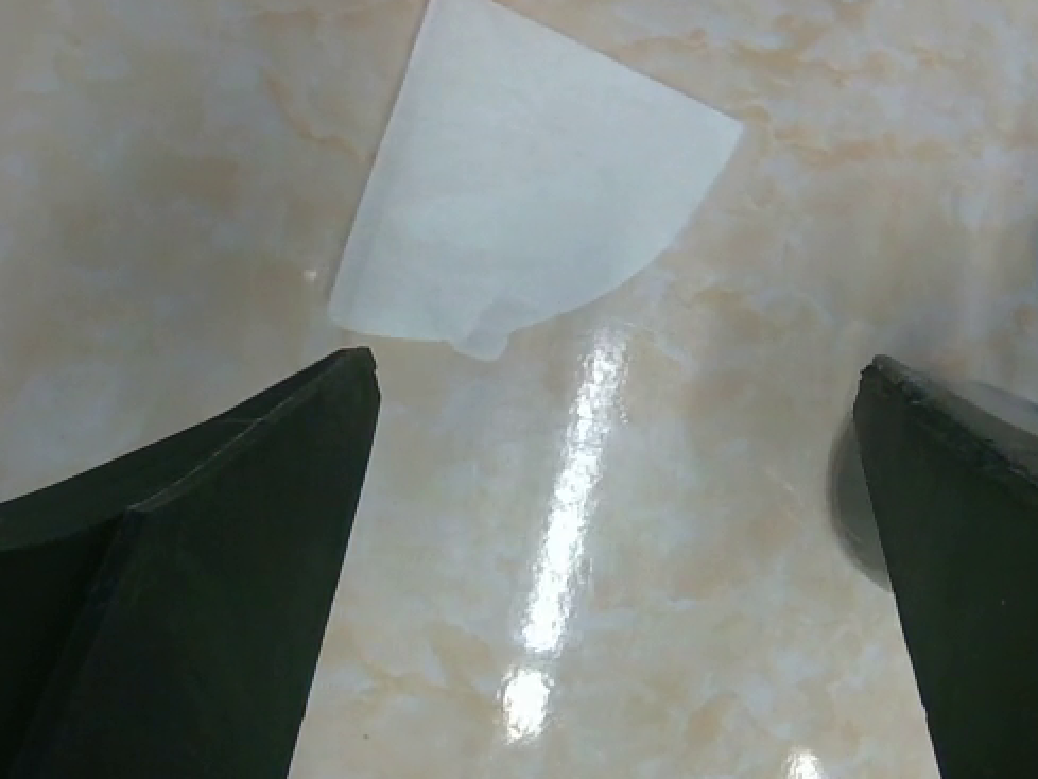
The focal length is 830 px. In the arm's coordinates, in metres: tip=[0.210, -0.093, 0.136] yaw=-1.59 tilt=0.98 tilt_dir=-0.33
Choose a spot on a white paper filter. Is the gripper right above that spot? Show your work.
White paper filter: pixel (540, 168)
Going straight down, the gripper lands at: (451, 347)
Gap right in the picture ≈ 0.029 m
Gap up in the picture ≈ 0.060 m
Picture right, in the arm's axes = (cos(yaw), sin(yaw)) = (cos(-1.59), sin(-1.59)) = (-0.019, -1.000)
Picture up, in the arm's axes = (-sin(yaw), cos(yaw)) = (1.000, -0.019)
Move = gap right × picture right + gap up × picture up = 0.029 × (-0.019, -1.000) + 0.060 × (1.000, -0.019) = (0.059, -0.030) m
Goal = tip + move = (0.210, -0.093) + (0.059, -0.030) = (0.269, -0.123) m
Length of the move = √(0.059² + (-0.030)²) = 0.066 m
Lined up (within 0.02 m)? 0.066 ≥ 0.02, so no
